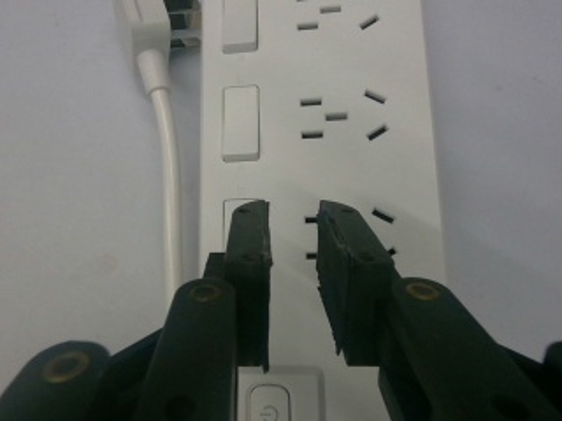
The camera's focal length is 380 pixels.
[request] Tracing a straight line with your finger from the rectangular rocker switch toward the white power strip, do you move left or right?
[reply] right
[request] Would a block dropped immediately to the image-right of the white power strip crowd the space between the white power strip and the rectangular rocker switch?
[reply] no
